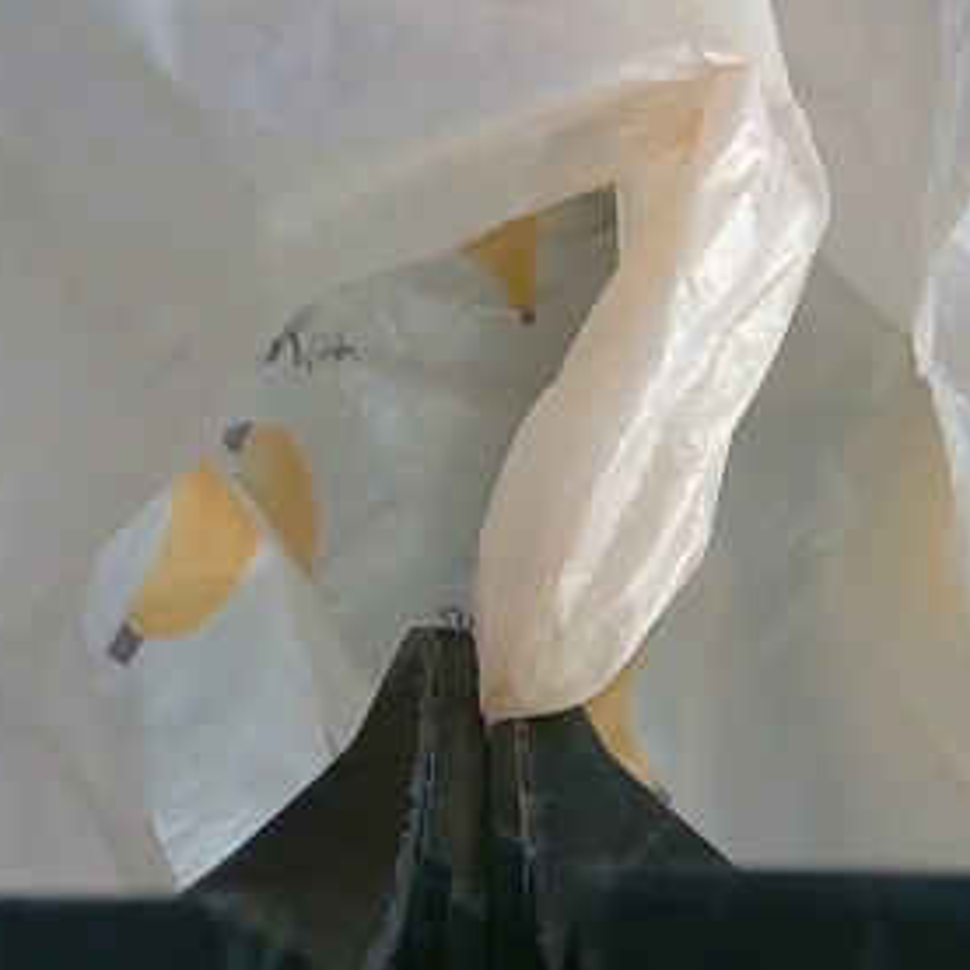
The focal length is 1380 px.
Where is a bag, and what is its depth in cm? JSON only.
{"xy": [61, 19], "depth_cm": 16.3}
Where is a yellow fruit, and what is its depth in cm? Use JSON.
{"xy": [278, 474], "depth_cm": 35.7}
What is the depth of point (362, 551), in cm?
37.6
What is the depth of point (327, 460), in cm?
36.8
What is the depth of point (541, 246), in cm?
39.3
